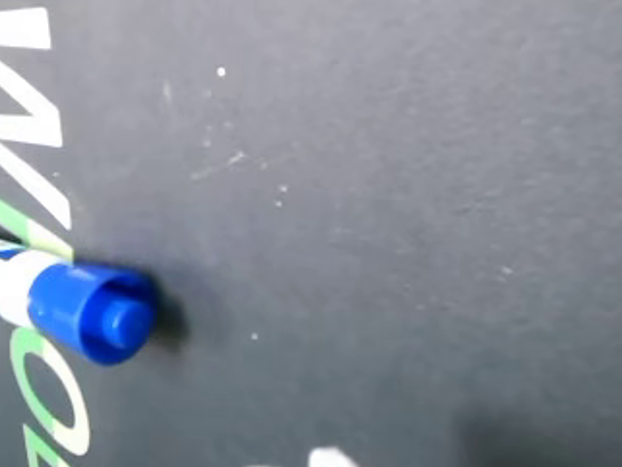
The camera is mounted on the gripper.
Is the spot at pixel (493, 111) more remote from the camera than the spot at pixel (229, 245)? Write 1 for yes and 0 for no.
0
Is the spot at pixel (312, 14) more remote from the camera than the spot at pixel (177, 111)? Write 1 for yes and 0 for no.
0
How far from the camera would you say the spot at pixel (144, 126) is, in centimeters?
11.9 centimeters
